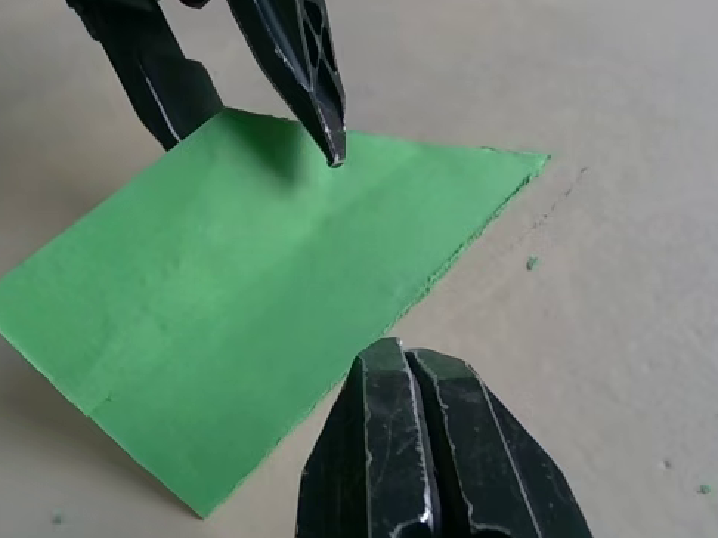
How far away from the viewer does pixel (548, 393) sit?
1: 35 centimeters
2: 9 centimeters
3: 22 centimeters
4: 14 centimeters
4

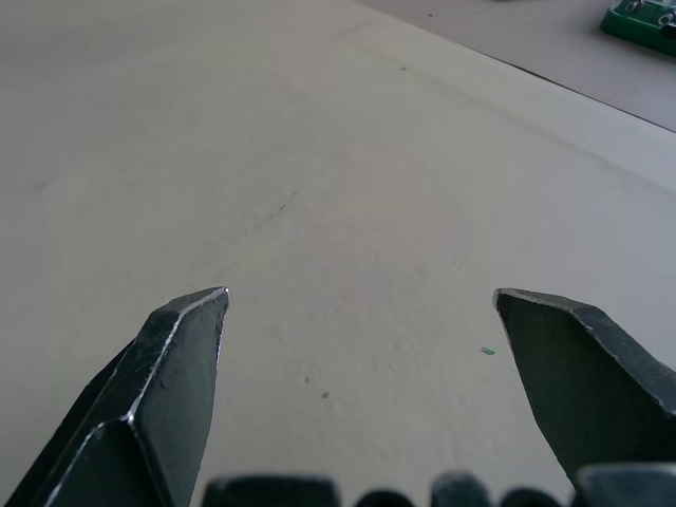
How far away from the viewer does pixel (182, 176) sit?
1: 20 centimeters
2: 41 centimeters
1

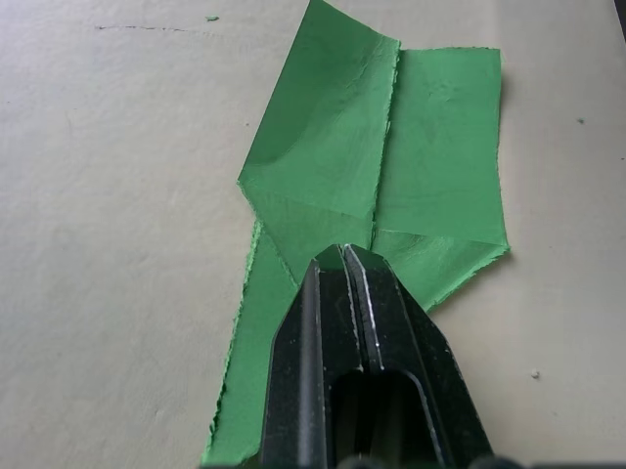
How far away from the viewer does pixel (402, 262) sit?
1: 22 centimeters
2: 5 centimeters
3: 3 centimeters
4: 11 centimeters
4

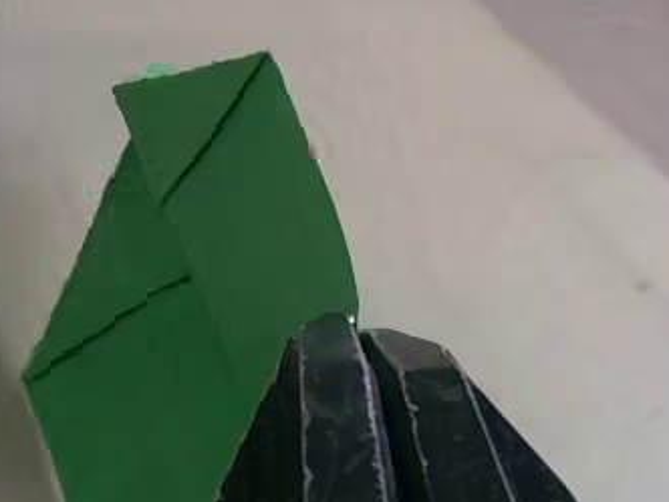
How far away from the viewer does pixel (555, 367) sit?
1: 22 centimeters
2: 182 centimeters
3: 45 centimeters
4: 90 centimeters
1

